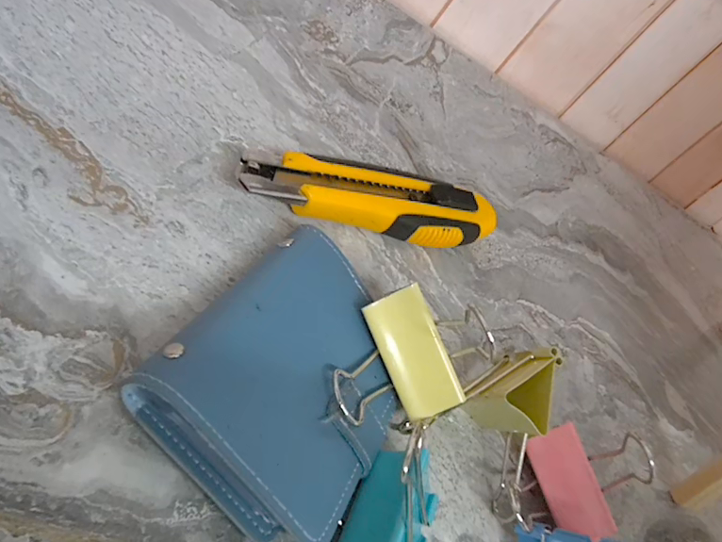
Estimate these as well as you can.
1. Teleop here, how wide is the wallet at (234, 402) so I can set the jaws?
86 mm
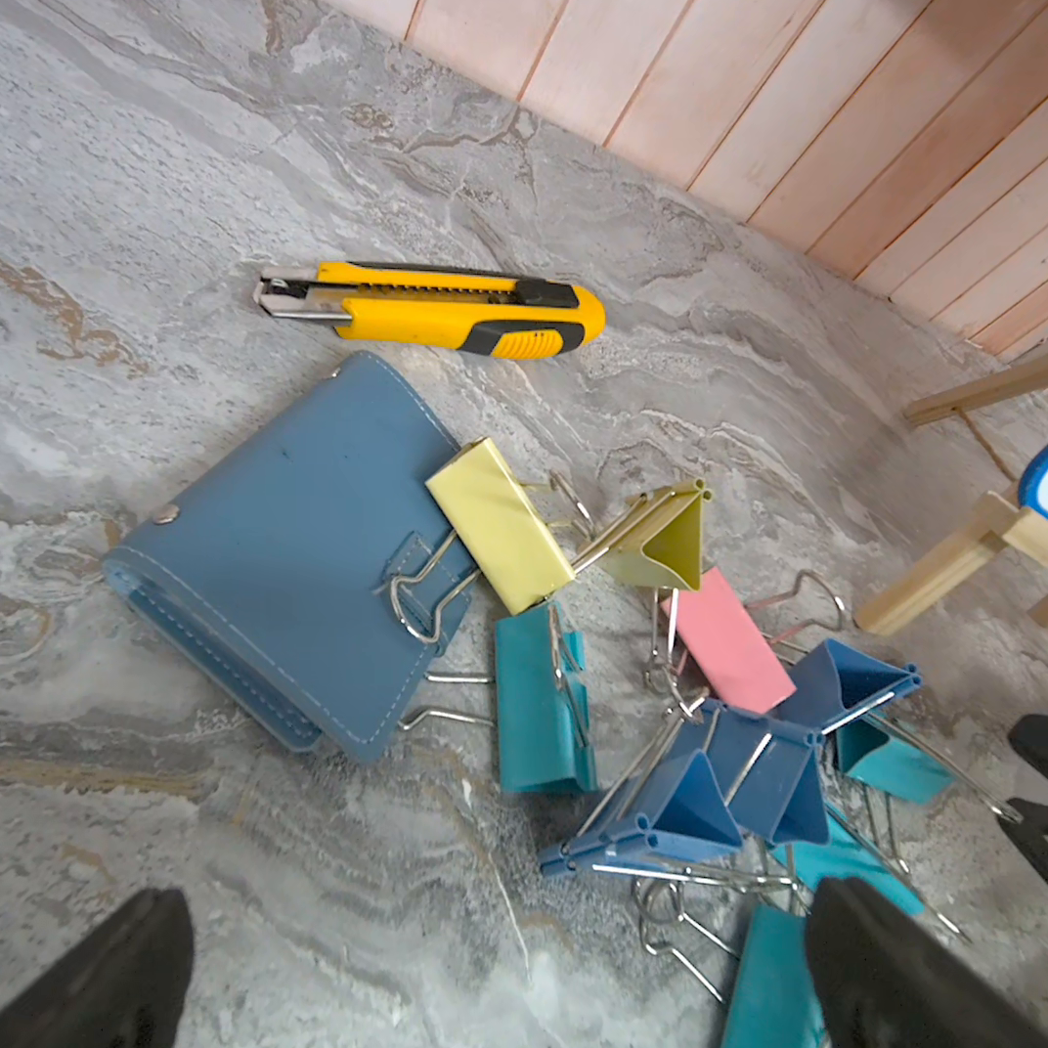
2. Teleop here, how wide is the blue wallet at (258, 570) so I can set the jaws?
101 mm
